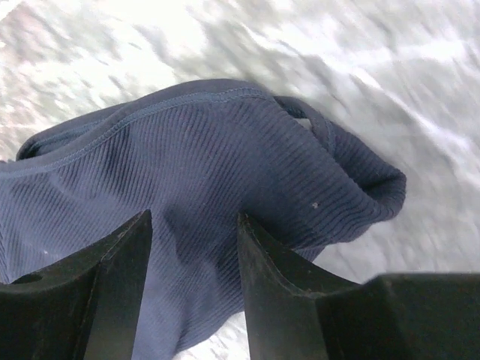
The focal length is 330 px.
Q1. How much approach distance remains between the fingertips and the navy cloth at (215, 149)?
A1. The navy cloth at (215, 149) is 0.9cm ahead.

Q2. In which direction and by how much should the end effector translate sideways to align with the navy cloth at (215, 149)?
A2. For the navy cloth at (215, 149): 1.0cm right.

